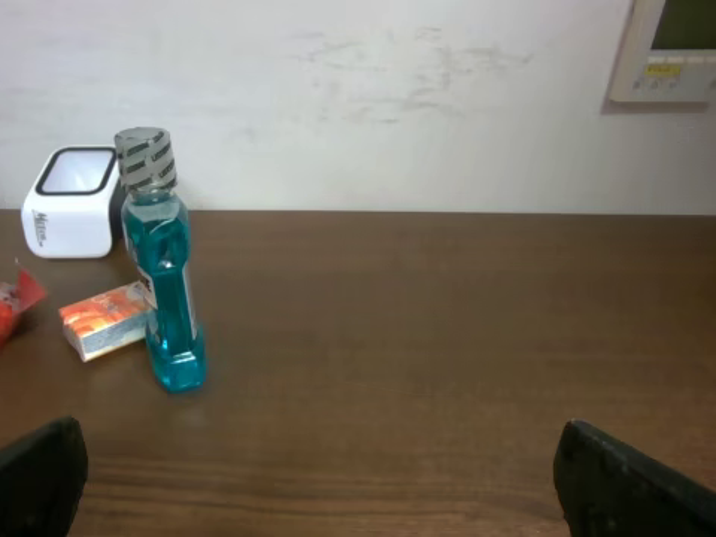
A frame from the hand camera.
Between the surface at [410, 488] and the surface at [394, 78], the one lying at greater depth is the surface at [394, 78].
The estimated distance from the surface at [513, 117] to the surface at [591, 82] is 3.5 in.
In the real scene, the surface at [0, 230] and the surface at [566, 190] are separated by 27.5 in, point to point.
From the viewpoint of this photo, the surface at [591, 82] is 22.3 in away.
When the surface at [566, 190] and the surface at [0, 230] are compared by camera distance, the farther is the surface at [566, 190].
